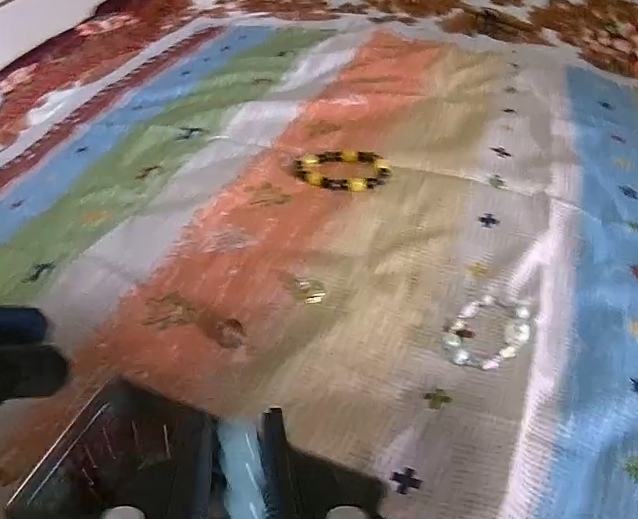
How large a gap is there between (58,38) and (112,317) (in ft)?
3.059

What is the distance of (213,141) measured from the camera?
1.687ft

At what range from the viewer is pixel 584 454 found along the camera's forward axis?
237 mm

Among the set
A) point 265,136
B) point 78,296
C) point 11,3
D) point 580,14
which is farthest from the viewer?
point 11,3

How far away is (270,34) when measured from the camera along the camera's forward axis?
30.95 inches

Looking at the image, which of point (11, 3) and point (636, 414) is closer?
point (636, 414)

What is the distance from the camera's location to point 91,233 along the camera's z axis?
1.329ft

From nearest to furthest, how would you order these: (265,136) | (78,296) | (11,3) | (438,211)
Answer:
(78,296), (438,211), (265,136), (11,3)

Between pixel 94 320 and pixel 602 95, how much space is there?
2.291ft

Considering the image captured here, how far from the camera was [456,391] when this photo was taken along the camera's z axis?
274 millimetres

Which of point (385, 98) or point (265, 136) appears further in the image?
point (385, 98)

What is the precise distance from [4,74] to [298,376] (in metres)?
0.945

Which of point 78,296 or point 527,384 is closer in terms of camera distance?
point 527,384

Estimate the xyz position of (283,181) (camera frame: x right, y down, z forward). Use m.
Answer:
(-0.032, -0.073, 0.448)

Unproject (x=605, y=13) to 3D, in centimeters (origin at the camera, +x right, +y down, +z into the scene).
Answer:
(60.2, -51.0, 76.6)

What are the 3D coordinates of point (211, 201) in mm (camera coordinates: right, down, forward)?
(-96, -53, 429)

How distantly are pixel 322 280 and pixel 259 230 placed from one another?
0.079 metres

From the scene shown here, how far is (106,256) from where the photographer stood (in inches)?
14.90

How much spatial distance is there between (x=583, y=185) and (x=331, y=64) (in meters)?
0.388

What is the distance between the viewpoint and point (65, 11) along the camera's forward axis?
1001mm

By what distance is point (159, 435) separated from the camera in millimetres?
197

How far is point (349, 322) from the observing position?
319 mm

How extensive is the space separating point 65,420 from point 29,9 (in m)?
1.117
